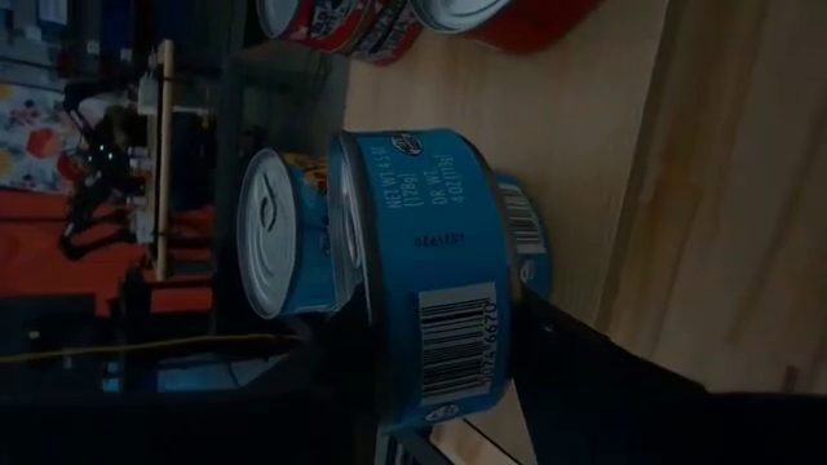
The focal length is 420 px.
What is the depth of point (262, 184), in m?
0.221
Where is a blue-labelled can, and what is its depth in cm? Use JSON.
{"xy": [523, 220], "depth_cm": 15.1}
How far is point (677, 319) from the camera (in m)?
0.248
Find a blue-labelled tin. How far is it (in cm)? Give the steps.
Pixel: (286, 265)
Edges: (278, 154), (289, 313)
Size in the image = √((289 - 278)² + (313 - 154)²) = 159 px
Physical size ≈ 7.8 cm
Distance from the camera = focal length × physical size / size in the image = 420 × 7.8 / 159 = 20.6 cm
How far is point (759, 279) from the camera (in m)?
0.217
